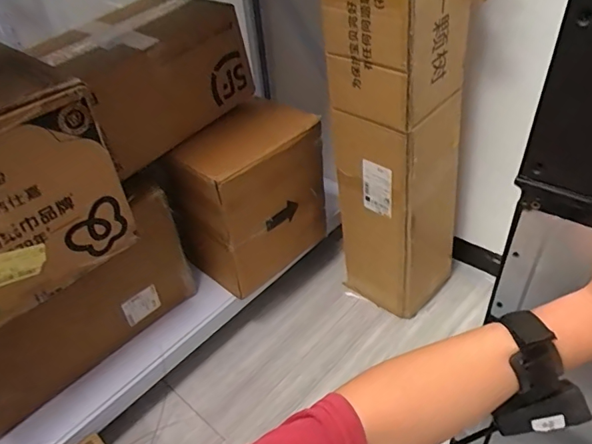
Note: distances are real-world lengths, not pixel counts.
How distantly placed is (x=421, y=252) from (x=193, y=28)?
719 mm

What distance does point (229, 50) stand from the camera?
1019 mm

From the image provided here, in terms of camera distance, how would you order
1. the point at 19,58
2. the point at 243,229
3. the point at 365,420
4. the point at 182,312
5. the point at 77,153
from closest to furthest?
the point at 365,420 < the point at 77,153 < the point at 19,58 < the point at 243,229 < the point at 182,312

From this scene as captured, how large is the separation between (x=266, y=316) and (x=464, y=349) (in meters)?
0.98

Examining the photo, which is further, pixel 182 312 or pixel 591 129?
pixel 182 312

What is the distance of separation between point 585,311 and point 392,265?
0.76m

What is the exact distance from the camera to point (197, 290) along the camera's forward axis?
119.8 cm

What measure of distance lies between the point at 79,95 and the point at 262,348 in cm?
76.0

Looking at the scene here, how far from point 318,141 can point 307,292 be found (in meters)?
0.47

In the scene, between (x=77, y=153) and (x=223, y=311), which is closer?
(x=77, y=153)

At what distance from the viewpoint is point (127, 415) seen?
1084 mm

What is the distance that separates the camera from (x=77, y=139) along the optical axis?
0.71m

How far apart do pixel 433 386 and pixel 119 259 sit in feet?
2.76

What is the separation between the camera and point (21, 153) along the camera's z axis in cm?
69.5

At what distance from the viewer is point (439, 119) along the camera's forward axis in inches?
36.38

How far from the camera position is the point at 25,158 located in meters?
0.71

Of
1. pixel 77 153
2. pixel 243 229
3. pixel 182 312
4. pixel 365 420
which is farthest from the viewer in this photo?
pixel 182 312

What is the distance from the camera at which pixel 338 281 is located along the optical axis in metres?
1.36

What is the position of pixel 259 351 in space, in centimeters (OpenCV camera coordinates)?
(-9.4, 33.3, 119.9)

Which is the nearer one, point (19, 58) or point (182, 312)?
point (19, 58)

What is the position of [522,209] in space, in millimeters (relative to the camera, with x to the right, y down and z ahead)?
(205, -11, 420)

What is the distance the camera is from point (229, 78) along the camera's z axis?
3.433ft

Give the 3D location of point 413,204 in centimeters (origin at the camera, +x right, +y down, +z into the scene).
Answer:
(25.0, -3.8, 99.3)
